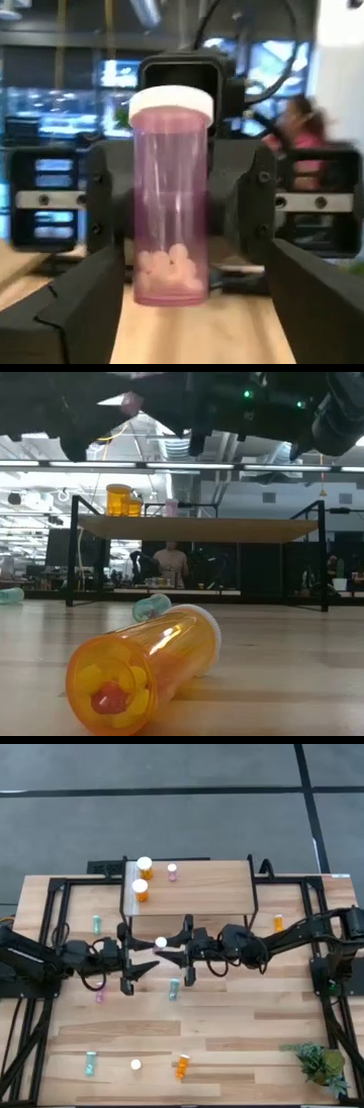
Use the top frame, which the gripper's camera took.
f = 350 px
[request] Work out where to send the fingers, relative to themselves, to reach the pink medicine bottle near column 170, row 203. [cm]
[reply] To bring the fingertips to the pink medicine bottle near column 170, row 203, the gripper must move 0.8 cm left, 2.1 cm up and 0.8 cm back.
